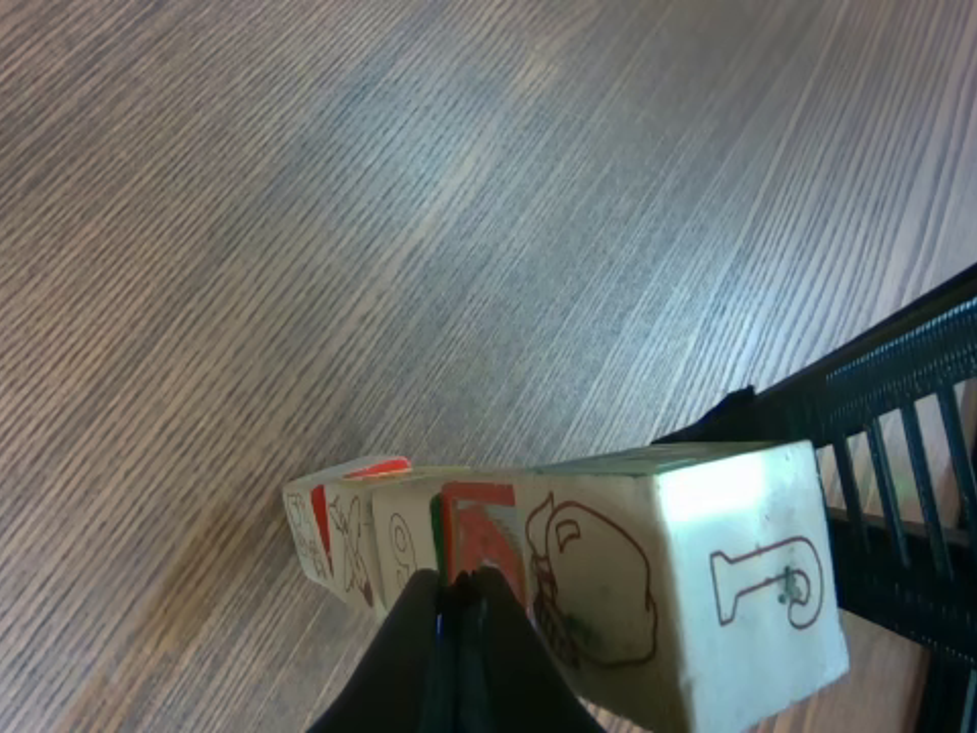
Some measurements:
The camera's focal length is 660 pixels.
- How far away from the fingertips is the red drawing seen at (593, 603) (cm)?
- 2.1 cm.
